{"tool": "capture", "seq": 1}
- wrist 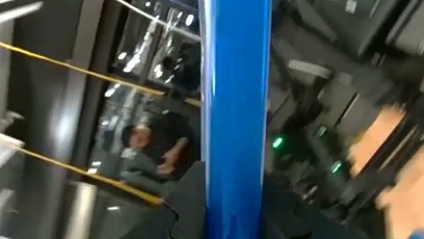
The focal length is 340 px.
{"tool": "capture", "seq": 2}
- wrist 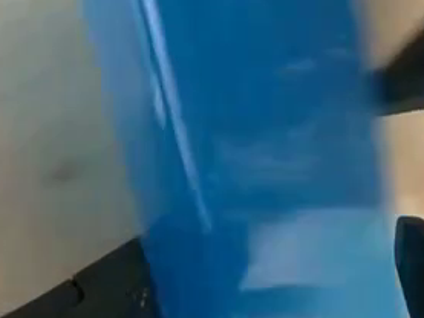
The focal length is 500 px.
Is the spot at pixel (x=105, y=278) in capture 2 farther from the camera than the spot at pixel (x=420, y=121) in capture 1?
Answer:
no
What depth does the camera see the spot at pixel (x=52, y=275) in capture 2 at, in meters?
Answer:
0.11 m
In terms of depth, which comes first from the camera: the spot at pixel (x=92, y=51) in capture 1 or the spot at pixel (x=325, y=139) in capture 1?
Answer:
the spot at pixel (x=325, y=139) in capture 1
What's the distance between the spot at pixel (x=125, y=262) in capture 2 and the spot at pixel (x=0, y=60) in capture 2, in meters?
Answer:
0.05 m
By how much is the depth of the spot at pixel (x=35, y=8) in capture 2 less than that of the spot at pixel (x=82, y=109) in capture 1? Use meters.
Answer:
3.35 m
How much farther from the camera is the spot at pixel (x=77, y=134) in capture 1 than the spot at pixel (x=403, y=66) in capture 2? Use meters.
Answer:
3.34 m
